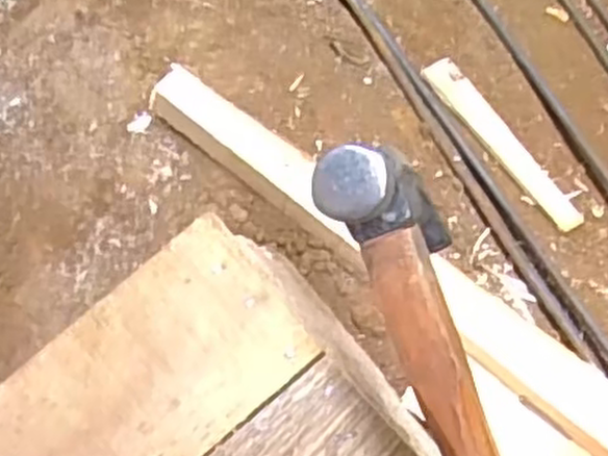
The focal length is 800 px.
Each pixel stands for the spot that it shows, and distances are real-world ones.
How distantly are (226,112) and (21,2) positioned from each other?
0.198m

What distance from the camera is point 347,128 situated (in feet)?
1.762

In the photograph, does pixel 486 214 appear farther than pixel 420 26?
No

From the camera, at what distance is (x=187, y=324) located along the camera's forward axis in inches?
15.39

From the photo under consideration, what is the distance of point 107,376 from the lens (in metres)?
0.393

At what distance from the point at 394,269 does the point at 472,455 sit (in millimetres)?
70

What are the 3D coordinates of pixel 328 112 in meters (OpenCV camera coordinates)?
(0.018, -0.075, 0.540)

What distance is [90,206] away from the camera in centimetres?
50.7

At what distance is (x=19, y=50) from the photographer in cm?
56.2

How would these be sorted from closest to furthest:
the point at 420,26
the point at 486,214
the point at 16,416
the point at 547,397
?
the point at 16,416 < the point at 547,397 < the point at 486,214 < the point at 420,26

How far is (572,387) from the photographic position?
1.546 feet

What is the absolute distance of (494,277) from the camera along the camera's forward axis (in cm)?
51.1

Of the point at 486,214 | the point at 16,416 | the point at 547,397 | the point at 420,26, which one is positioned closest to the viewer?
the point at 16,416

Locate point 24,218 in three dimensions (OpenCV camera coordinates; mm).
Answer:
(-166, -5, 518)

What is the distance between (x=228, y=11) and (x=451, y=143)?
17.7cm

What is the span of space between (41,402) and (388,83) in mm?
304

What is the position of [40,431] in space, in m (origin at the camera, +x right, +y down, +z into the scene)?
(-0.121, 0.096, 0.391)

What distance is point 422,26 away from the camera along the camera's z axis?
0.585m

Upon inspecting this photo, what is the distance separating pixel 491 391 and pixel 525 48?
26.1 cm

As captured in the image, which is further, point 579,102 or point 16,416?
point 579,102

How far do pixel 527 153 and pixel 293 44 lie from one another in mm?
178

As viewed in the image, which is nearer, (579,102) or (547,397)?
(547,397)

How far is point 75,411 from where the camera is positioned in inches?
15.37
